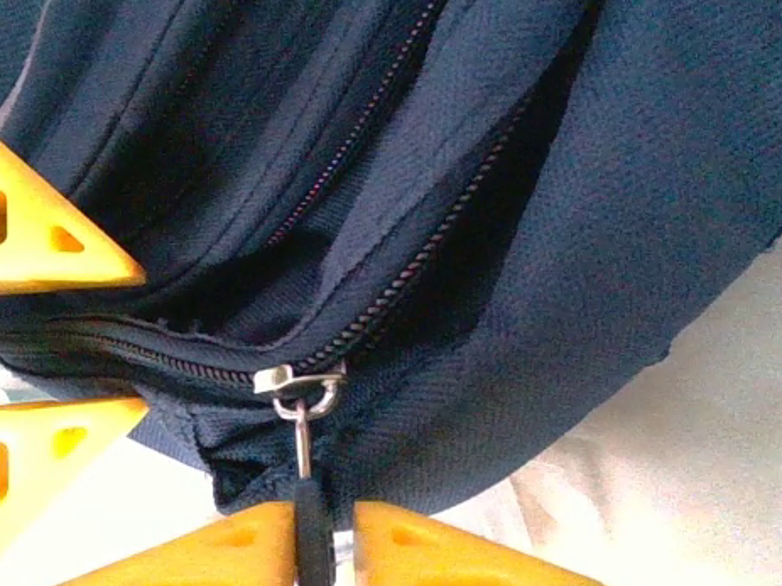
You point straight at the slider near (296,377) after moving 0.4 centimetres to the left and 1.8 centimetres up.
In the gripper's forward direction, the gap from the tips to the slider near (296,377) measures 1.3 centimetres.
